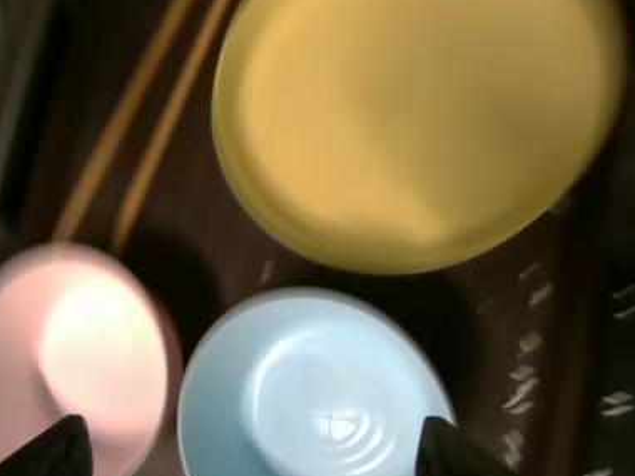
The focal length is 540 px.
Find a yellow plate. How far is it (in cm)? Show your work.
Position in the image: (416, 94)
Edges: (213, 120), (610, 120)
Apparent size = 610 - 213 = 397 px
Actual size ~ 18.7 cm
Distance from the camera = focal length * actual size / apparent size = 540 * 18.7 / 397 = 25.4 cm
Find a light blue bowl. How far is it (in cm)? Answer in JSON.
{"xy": [313, 391], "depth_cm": 27.1}
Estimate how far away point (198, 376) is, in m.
0.251
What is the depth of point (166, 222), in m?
0.312
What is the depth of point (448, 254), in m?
0.255
